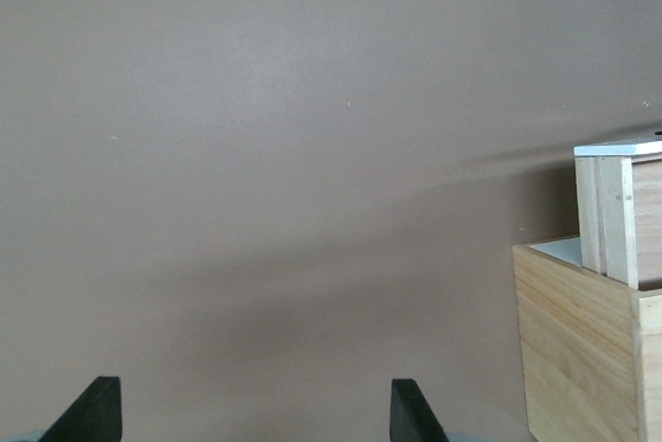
left or right for the box at (579, 340) Answer: Right
